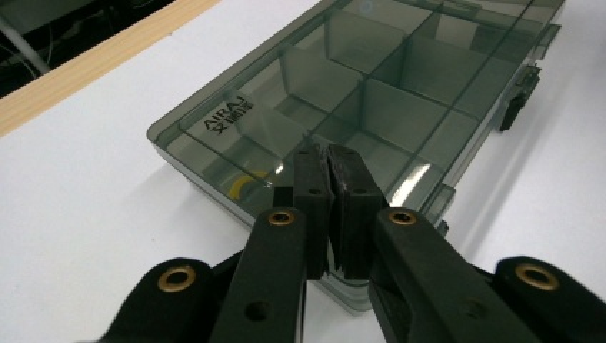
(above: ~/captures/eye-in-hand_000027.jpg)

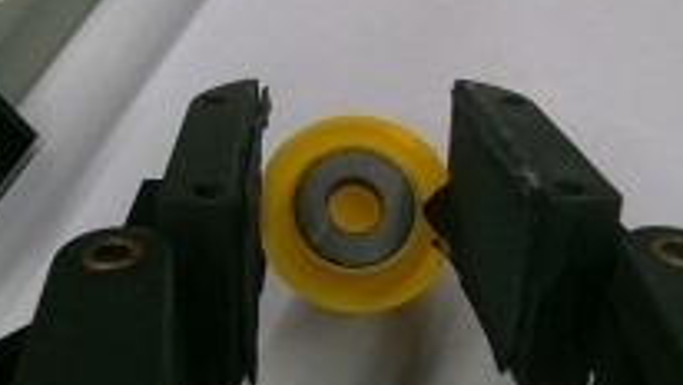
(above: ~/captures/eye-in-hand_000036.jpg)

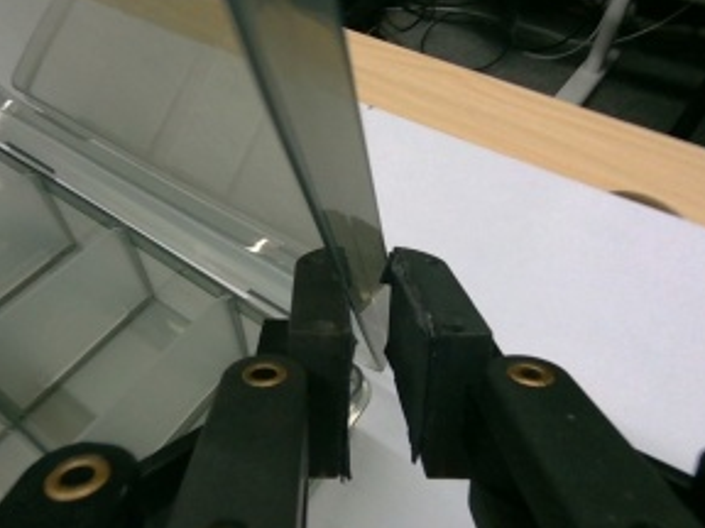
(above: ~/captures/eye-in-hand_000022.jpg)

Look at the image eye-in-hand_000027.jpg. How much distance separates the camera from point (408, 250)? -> Estimated at 0.063 meters.
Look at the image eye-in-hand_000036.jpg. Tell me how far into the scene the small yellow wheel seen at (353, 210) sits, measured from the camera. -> About 0.096 meters.
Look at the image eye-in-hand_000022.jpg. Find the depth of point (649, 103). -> 1.428 meters from the camera.
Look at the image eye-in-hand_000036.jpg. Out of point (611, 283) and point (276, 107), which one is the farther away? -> Point (276, 107) lies farther out.
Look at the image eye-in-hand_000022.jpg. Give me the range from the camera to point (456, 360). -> 0.074 meters.
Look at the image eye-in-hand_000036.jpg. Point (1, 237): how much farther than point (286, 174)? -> Depth difference is 0.035 meters.
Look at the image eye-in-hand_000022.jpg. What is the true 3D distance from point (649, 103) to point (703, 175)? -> 1.320 meters
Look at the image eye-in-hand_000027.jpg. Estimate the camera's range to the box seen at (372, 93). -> Around 0.172 meters.
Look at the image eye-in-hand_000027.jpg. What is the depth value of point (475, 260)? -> 0.148 meters.
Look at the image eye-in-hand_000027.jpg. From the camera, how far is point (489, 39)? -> Point (489, 39) sits about 0.202 meters away.
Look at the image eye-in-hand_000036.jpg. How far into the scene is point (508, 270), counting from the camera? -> Roughly 0.082 meters from the viewpoint.
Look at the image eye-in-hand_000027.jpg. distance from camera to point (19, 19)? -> It's 1.145 meters away.
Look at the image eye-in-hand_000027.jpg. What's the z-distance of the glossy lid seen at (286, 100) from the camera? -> Approximately 0.224 meters.
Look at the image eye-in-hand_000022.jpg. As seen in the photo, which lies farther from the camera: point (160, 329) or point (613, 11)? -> Point (613, 11) sits farther back.
